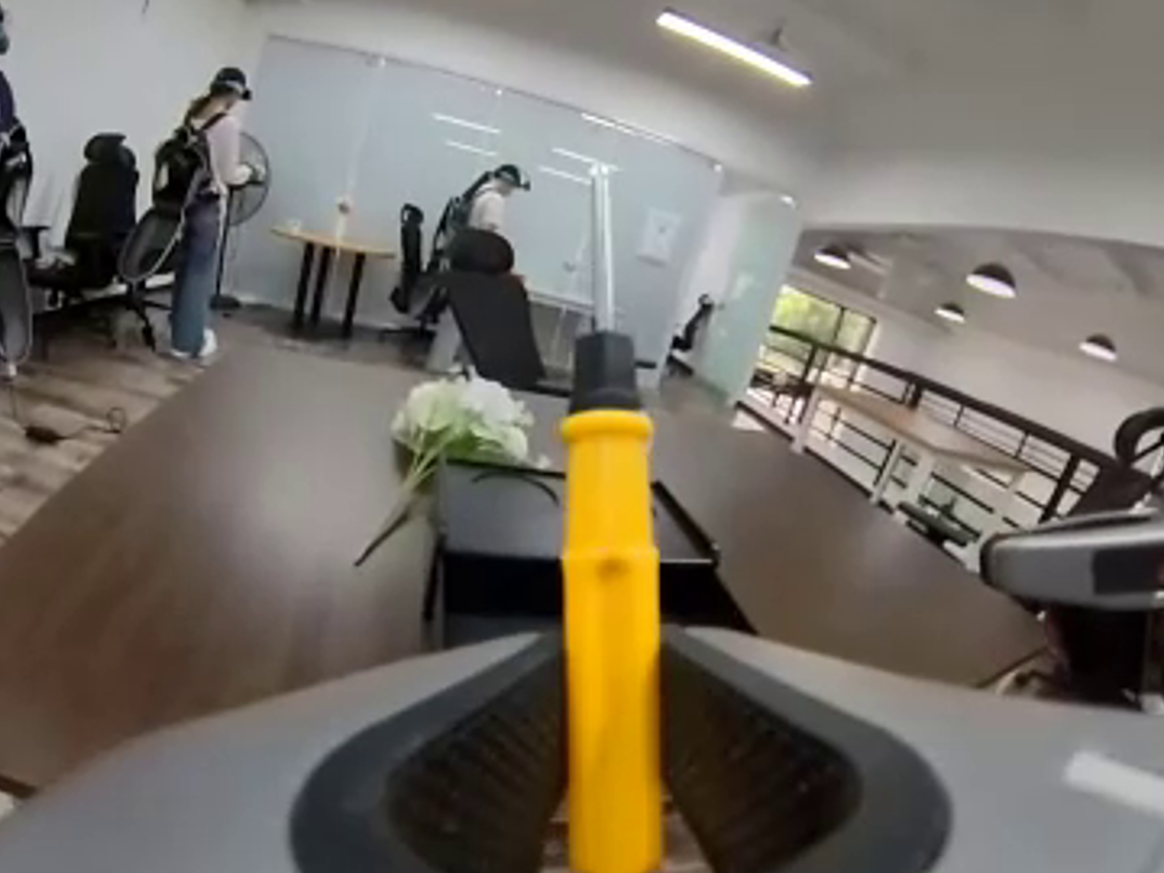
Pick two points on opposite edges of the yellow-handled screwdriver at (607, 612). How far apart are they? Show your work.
Real span ≈ 2.2 cm
Opposite edges: (564, 612), (661, 612)
Apparent span = 661 - 564 = 97 px
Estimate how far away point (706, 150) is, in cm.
406.7
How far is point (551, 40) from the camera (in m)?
3.617
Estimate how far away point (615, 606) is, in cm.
10.2
